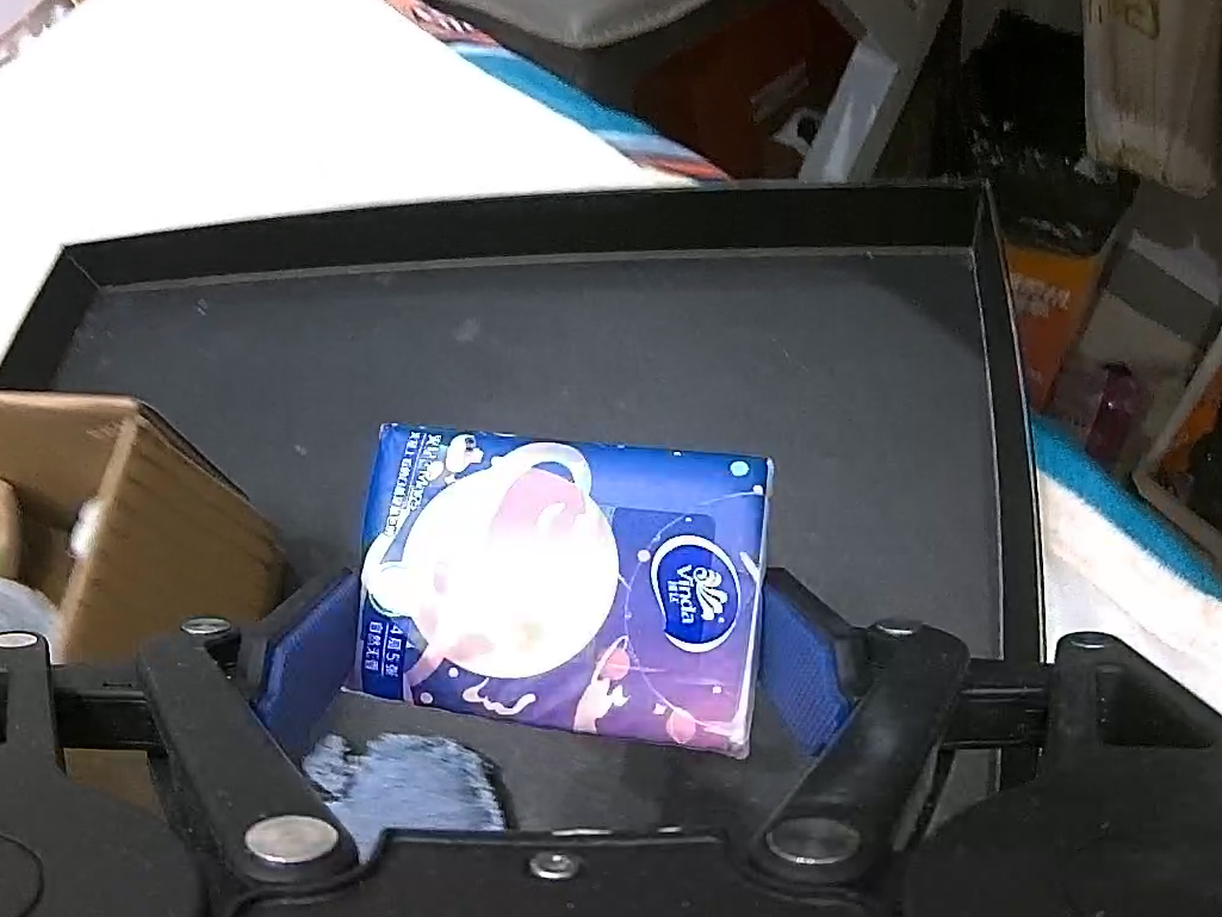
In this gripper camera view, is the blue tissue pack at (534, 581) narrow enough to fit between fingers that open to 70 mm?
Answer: Yes
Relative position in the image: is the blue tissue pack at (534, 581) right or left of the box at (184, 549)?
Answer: Right
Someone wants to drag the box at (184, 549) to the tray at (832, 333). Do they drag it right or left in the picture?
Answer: Right
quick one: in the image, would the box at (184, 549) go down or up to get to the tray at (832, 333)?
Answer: Up
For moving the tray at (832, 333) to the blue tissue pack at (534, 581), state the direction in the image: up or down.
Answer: Down
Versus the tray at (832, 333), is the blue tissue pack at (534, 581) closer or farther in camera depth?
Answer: Closer
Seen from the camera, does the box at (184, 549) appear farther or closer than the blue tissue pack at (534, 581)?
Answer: Farther
